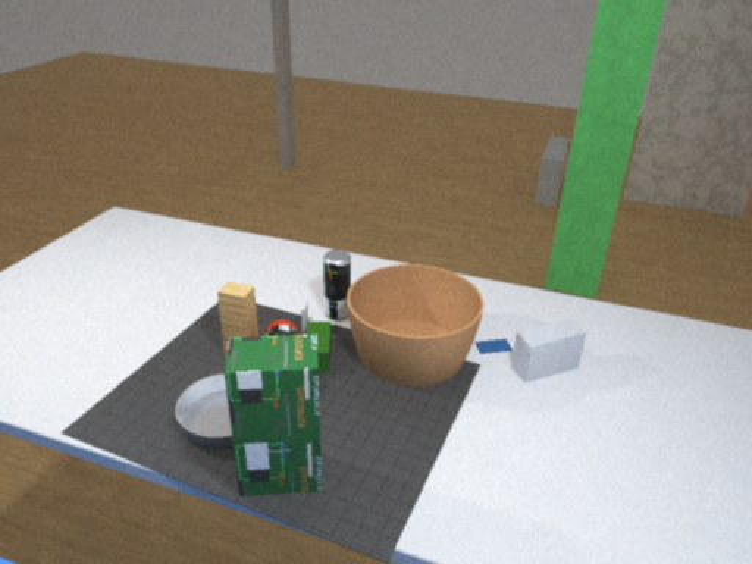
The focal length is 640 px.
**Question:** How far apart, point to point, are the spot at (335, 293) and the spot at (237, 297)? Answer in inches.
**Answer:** 8.4

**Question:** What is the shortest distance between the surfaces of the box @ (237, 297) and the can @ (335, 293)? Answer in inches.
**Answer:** 6.1

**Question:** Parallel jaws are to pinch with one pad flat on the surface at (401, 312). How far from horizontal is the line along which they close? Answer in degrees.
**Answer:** 17

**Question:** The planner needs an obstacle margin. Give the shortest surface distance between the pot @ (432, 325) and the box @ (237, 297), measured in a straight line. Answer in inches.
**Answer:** 6.2

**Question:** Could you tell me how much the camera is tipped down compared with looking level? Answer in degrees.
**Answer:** 31

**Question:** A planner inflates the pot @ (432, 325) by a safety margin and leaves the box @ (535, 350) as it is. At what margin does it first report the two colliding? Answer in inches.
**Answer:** 2.5

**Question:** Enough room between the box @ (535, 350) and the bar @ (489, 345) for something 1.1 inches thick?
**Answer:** yes

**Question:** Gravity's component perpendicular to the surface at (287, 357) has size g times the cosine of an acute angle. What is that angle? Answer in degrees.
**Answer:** 0

